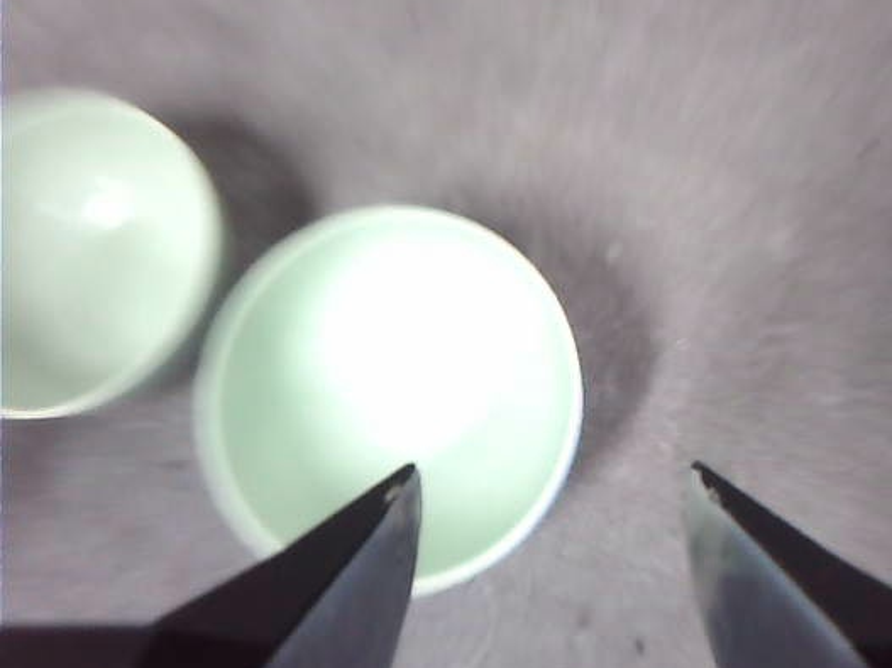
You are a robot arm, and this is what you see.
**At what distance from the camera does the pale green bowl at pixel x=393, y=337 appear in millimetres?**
326

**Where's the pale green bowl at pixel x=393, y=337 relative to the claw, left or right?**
left

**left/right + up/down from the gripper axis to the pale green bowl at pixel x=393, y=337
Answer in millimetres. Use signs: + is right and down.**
(-70, 47)

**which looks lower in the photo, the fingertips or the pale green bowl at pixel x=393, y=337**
the fingertips

